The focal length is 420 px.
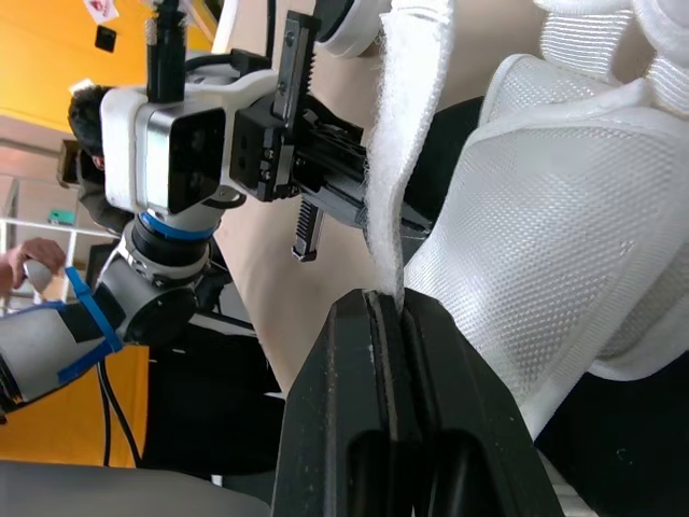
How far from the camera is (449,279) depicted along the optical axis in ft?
0.498

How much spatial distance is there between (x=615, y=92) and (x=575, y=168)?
2.5 centimetres

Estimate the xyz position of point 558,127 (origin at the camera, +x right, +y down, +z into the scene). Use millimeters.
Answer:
(66, -40, 128)

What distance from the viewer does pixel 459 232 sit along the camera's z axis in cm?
15.6

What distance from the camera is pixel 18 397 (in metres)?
0.283

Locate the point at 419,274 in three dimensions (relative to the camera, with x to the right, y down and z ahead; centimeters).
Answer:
(3.0, 0.6, 16.9)

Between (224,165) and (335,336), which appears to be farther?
(224,165)

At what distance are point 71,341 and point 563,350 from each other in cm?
32.1

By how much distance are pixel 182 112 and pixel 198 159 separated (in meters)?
0.022

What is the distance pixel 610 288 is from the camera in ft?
0.348

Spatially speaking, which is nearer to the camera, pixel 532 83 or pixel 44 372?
pixel 532 83

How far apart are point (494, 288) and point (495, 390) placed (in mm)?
71

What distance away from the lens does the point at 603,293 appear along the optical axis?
107 millimetres

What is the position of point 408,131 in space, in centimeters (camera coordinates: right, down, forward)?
(1.1, -2.2, 7.2)

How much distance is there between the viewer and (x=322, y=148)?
19.5 centimetres

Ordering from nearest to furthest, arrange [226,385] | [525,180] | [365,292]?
1. [365,292]
2. [525,180]
3. [226,385]

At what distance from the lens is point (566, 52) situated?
160 mm

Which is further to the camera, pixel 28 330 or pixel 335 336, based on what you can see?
pixel 28 330

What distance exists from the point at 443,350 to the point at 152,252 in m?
0.278

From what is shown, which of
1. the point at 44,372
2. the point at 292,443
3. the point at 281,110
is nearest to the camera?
the point at 292,443

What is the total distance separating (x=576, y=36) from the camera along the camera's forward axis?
0.157 m

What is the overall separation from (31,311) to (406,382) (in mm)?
342

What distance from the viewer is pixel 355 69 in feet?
1.103
